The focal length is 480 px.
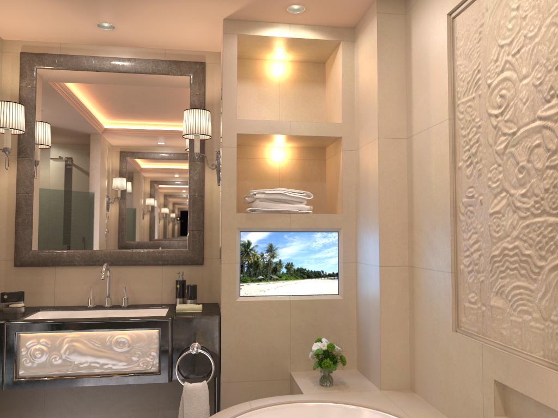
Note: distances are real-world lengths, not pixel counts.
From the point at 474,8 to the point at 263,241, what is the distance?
152cm

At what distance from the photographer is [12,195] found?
2949 mm

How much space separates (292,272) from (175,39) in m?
1.60

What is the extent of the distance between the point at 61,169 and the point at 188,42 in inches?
43.9

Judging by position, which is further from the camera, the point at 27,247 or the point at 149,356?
the point at 27,247

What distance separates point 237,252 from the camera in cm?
265

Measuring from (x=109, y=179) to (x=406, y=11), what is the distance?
198 cm

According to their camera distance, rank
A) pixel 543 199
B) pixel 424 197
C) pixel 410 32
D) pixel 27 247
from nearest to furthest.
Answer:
pixel 543 199 → pixel 424 197 → pixel 410 32 → pixel 27 247

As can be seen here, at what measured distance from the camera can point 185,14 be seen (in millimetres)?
2650

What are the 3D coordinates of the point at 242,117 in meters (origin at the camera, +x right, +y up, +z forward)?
(-0.23, 0.58, 3.07)

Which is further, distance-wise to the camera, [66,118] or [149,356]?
[66,118]

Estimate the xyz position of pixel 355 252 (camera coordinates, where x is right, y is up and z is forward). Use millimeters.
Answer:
(436, -250, 2750)

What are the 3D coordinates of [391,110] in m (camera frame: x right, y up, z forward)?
(0.57, 0.50, 2.43)

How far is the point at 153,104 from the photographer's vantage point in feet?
10.1

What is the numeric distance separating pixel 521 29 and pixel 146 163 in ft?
7.28

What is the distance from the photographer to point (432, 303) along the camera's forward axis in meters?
2.14

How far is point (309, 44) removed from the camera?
113 inches

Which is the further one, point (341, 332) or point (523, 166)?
point (341, 332)

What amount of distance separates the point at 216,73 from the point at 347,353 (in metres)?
1.94

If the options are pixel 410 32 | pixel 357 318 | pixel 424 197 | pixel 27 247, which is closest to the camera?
pixel 424 197

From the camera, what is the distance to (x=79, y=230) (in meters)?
2.98

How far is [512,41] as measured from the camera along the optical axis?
5.38 ft

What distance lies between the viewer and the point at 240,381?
8.58 ft
